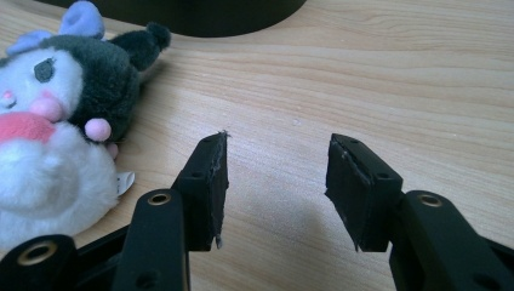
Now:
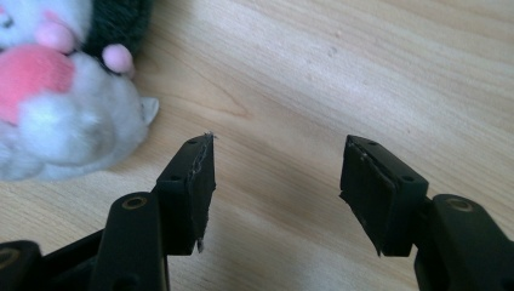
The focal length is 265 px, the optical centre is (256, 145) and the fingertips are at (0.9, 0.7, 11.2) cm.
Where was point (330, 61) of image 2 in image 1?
[294, 129]
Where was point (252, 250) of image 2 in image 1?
out of view
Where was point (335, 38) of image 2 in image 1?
[295, 112]
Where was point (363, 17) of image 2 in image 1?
[317, 95]
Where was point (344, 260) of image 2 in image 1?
out of view
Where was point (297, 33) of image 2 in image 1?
[263, 112]
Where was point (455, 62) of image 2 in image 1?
[409, 119]
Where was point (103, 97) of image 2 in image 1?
[75, 154]
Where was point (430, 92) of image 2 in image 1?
[396, 145]
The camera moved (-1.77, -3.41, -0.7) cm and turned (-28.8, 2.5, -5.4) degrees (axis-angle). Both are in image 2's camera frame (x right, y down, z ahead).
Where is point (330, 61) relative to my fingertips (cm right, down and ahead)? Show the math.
Same point in image 1: (294, 129)
Lens distortion: small
Corrected for the turn = (294, 129) rotated by (28.8, -2.5, 5.4) degrees = (296, -17)
Parallax in y = -17 - 61 = -78 px
Pixels from centre = -17 - 145 = -162 px
Depth = (focal length · move down - pixels from centre · move ahead) / parallax = (265 · (-3.41) - (-162) · (-0.7)) / (-78) = (-903.65 - 113.4) / (-78) = -1017.05 / (-78) = 13.0 cm
Right of the camera = (x - centre x) · depth / focal length = (330 - 256) · 13.0 / 265 = 3.6 cm
Down from the camera = (y - centre y) · depth / focal length = (61 - 145) · 13.0 / 265 = -4.1 cm
From the fingertips = (right, down, depth) - fingertips = (3.6, -4.1, 13.0) - (0.9, 0.7, 11.2) = (2.7, -4.8, 1.8) cm
If I closed now, would that point be between the fingertips? no
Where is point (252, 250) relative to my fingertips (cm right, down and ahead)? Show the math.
Same point in image 1: out of view, so can't triangulate
Estimated depth ≈ 12.6 cm
Right of the camera = (x - centre x) · depth / focal length = (252 - 256) · 12.6 / 265 = -0.2 cm
Down from the camera = (y - centre y) · depth / focal length = (250 - 145) · 12.6 / 265 = 5.0 cm
From the fingertips = (right, down, depth) - fingertips = (-0.2, 5.0, 12.6) - (0.9, 0.7, 11.2) = (-1.1, 4.3, 1.4) cm
If I closed now, would that point be between the fingertips? no
